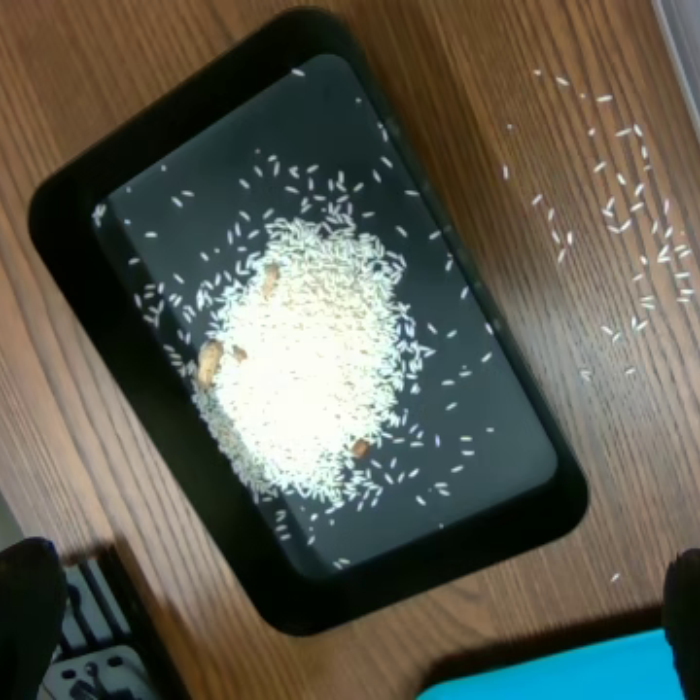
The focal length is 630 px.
Which side would I find the black tray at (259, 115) on relative to my fingers, left or right?
[A] left
[B] right
Answer: A
What advance is still needed to bring the fingertips level with the black tray?
[A] 7.5 inches
[B] 15.0 inches
[C] 5.3 inches
[D] 10.6 inches
Answer: D
Self-check: in my camera frame, up or down to aim at the black tray?
[A] up
[B] down
Answer: A
